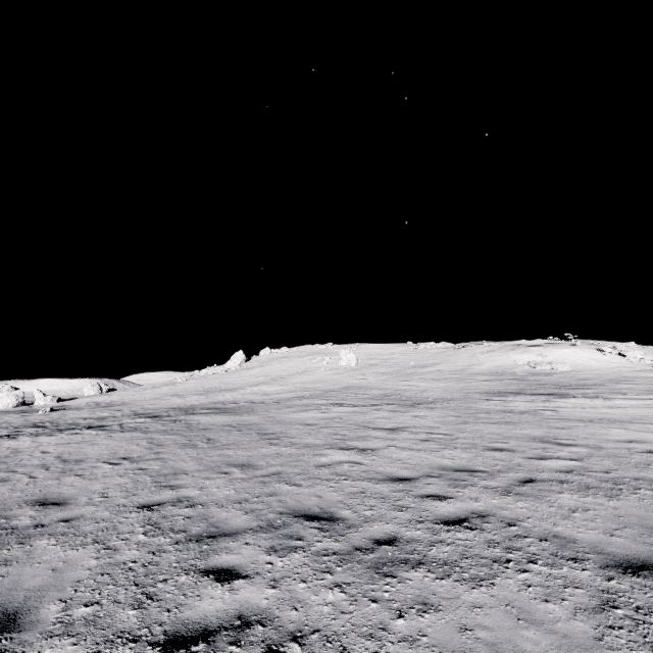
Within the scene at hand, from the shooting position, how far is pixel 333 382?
1353 inches

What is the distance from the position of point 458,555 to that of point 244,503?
13.2 feet

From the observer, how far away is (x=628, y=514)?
543 cm

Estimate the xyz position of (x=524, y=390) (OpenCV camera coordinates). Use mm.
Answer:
(13182, 4236, 21688)

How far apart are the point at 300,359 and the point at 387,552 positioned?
159ft

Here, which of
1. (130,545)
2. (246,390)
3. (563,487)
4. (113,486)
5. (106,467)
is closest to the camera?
(130,545)

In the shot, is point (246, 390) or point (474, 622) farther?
point (246, 390)

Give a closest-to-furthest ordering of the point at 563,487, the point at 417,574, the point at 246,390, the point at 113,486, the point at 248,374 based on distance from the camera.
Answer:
the point at 417,574 < the point at 563,487 < the point at 113,486 < the point at 246,390 < the point at 248,374

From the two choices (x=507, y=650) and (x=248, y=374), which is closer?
(x=507, y=650)

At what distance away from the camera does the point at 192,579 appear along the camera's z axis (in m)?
4.16

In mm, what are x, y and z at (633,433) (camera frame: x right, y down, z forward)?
(10234, 3559, 10898)

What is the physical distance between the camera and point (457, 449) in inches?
386

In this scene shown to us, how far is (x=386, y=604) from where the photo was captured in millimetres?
3553

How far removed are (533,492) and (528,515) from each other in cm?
121

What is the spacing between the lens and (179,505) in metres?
6.55

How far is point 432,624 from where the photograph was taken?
3240mm

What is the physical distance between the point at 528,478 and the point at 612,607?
4.23 metres

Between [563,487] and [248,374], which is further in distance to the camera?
[248,374]

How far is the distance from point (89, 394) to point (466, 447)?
63.3m

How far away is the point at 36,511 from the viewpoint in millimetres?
6539

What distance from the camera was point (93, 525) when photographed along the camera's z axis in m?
5.79

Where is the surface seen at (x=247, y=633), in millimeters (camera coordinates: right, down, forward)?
(-785, 3043, 3240)

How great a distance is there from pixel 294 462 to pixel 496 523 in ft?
17.9
